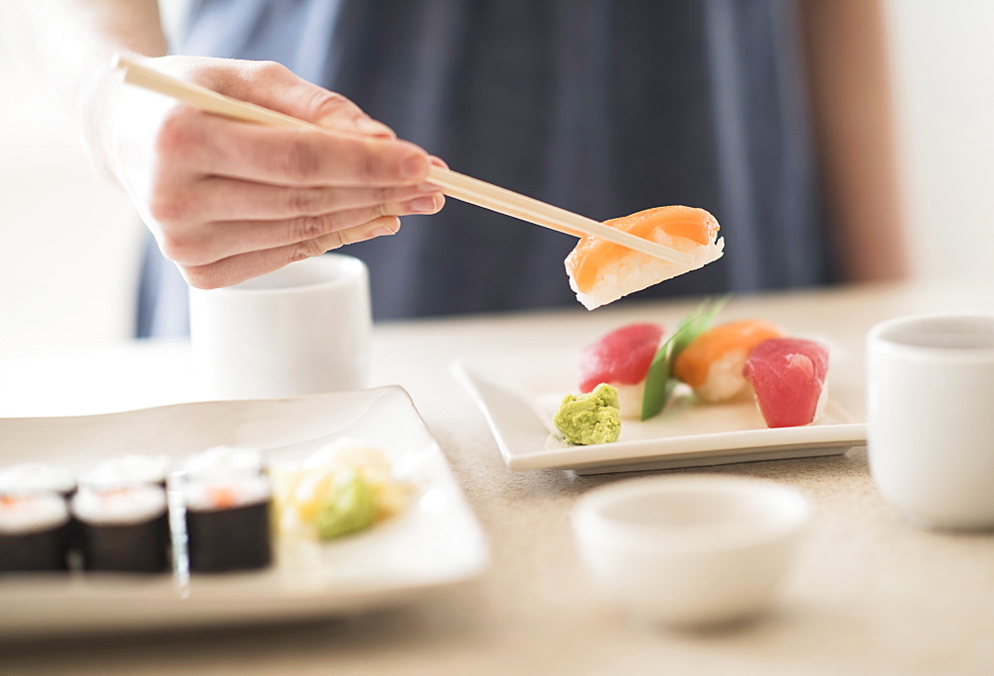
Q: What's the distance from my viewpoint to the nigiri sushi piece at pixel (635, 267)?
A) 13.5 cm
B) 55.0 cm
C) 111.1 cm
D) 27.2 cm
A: B
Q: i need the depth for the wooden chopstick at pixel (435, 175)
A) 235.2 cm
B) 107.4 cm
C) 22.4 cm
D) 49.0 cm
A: D
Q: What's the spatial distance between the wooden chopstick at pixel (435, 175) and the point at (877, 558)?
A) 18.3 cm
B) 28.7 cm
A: A
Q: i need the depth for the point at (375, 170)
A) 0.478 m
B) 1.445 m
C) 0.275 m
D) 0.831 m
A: A
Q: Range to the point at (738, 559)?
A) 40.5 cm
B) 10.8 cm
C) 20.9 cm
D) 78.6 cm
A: A
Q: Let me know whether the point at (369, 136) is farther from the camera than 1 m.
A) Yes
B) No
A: B
